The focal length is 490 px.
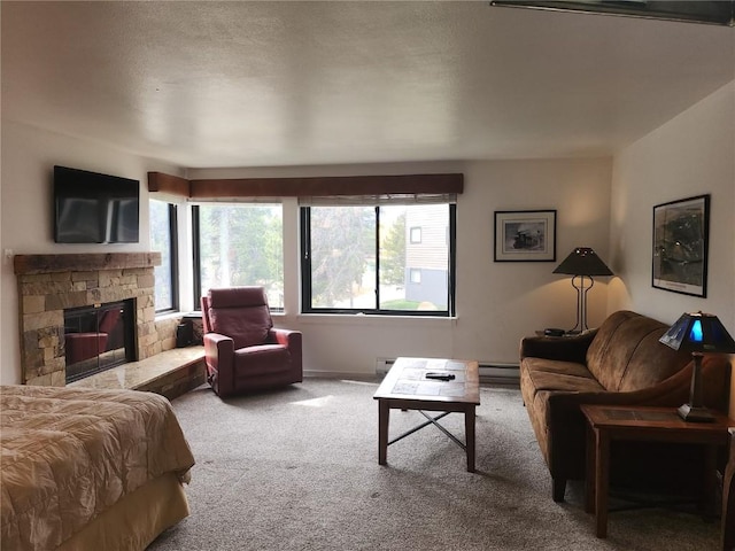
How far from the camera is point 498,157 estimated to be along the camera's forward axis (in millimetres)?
4934

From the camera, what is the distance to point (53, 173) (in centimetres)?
376

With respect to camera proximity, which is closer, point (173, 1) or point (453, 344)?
point (173, 1)

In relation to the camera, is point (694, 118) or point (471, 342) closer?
point (694, 118)

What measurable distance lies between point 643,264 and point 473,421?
2038mm

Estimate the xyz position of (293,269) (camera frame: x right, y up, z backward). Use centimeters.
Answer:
(-83, 7, -552)

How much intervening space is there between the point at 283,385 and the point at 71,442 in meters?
2.90

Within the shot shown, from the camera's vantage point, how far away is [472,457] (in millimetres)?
3045

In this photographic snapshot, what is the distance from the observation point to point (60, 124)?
3.54 metres

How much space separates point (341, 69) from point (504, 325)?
348 cm

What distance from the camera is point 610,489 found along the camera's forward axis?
2.76 m

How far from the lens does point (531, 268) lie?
506cm

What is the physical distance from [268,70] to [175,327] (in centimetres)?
367

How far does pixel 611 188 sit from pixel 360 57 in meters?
3.53

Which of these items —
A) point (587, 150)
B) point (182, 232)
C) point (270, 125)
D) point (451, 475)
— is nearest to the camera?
point (451, 475)

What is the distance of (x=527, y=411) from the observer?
3.98 metres

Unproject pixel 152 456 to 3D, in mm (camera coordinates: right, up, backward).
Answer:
(-1004, -843, -2291)

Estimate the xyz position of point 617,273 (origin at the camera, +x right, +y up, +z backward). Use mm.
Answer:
(2349, 16, -4621)

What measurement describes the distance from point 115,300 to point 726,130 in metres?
4.66

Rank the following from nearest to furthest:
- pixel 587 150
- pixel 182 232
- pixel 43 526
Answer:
pixel 43 526 → pixel 587 150 → pixel 182 232

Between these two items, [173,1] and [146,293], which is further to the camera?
[146,293]

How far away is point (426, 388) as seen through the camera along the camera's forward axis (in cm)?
329

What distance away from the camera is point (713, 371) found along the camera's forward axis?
2.56 metres
